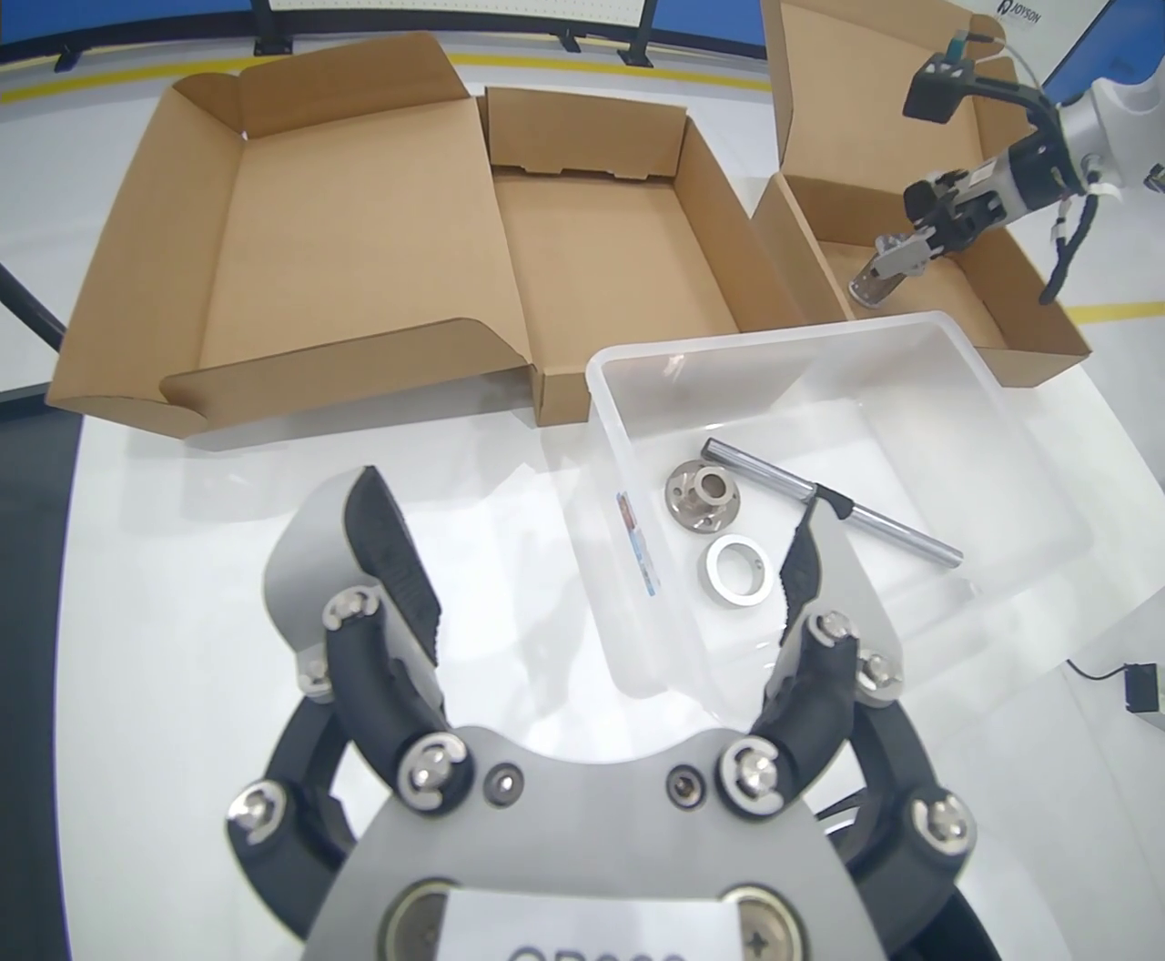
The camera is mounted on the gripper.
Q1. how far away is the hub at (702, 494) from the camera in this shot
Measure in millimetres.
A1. 304 millimetres

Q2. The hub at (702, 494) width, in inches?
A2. 2.2 inches

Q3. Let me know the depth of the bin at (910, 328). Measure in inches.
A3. 12.5 inches

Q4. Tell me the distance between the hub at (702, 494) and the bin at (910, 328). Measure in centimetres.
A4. 20.6 centimetres

